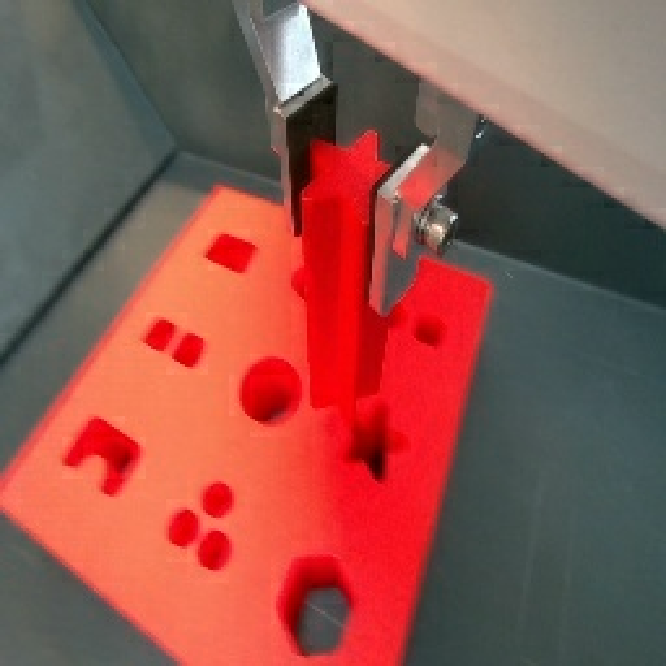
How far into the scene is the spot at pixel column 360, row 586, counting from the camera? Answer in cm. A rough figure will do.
~19 centimeters.
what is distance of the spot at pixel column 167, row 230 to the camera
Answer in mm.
~394 millimeters.
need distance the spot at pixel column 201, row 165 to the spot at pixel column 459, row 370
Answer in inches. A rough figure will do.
~13 inches.
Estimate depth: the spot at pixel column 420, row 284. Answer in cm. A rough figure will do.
~28 centimeters.
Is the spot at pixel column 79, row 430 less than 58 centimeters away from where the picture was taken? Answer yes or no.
Yes.
